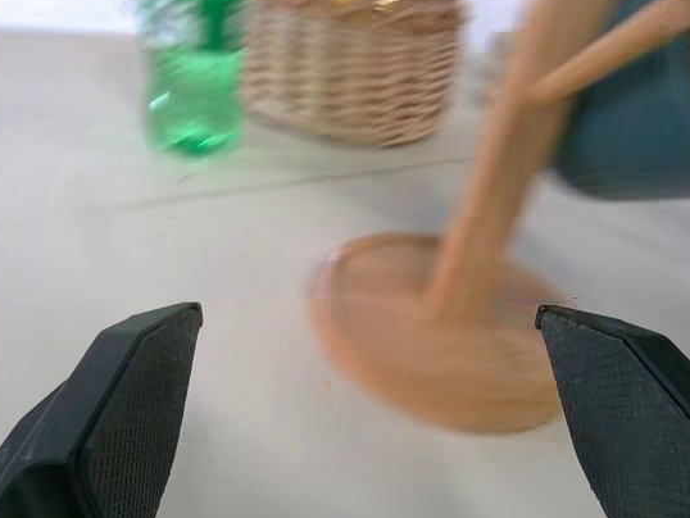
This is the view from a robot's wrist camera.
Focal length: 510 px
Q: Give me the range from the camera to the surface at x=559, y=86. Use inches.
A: 5.9
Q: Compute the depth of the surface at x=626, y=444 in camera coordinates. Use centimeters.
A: 7.3
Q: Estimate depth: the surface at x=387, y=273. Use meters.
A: 0.248
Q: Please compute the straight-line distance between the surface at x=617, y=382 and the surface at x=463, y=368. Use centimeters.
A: 12.9
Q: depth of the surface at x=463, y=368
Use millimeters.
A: 203
